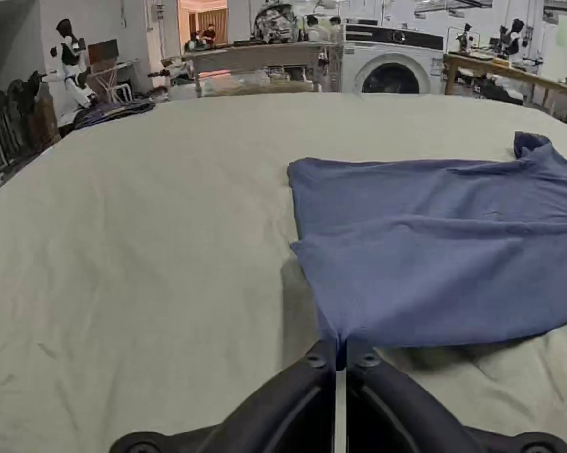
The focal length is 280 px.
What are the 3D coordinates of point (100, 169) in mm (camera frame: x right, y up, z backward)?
(-369, 108, -482)

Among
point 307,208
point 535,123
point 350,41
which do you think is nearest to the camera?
point 307,208

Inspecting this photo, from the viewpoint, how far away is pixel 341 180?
1.220 feet

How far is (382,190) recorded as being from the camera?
0.35 metres

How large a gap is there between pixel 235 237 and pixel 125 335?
0.15 metres

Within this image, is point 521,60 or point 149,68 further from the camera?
point 149,68

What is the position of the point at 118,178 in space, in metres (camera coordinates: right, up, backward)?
(-0.293, 0.079, -0.436)

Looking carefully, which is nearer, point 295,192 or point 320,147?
point 295,192

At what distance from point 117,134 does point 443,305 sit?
2.629 feet

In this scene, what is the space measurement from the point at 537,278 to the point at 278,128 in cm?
53.9

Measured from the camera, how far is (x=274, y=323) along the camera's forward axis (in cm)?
21.6

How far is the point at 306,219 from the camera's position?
1.024ft

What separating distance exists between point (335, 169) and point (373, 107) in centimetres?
45.0

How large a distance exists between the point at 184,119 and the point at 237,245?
55.3 cm

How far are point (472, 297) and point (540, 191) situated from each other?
32.4 centimetres

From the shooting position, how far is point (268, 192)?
36.7cm

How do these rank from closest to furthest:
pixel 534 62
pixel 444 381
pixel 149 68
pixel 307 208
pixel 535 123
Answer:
pixel 444 381 < pixel 307 208 < pixel 535 123 < pixel 534 62 < pixel 149 68

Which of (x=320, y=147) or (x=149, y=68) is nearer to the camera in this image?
(x=320, y=147)

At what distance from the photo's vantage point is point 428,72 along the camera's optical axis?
125.7 centimetres

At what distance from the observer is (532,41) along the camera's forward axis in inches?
138.95

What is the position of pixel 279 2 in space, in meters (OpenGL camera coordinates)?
(-0.086, 1.309, -1.300)

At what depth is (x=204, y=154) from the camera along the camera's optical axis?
1.577 feet

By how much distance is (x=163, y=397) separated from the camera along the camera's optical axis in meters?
0.17
